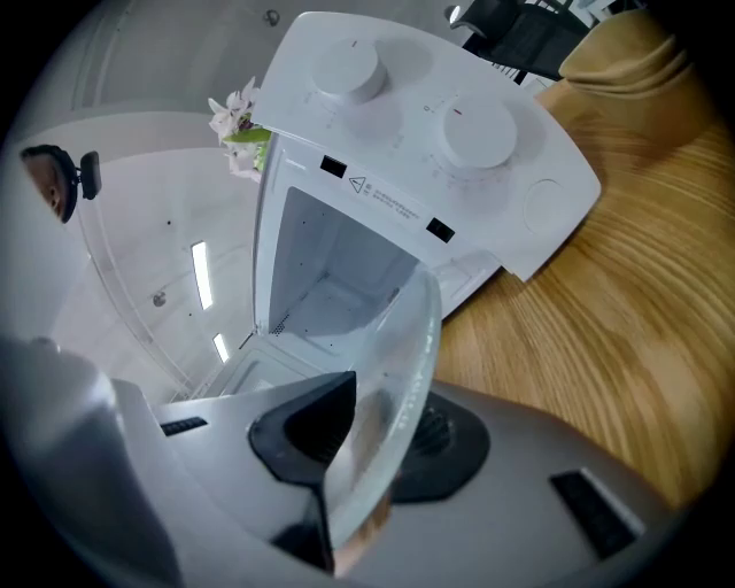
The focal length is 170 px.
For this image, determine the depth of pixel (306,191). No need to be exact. About 13 cm.
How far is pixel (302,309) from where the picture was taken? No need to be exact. About 37 cm.
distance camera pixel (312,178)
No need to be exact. It's 13 cm away.
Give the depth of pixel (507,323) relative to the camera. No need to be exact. Maybe 12 cm.
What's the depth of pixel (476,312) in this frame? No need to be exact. It's roughly 16 cm from the lens.
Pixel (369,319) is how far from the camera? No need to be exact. The depth is 43 cm.
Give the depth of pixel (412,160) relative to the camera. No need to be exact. Close to 10 cm.
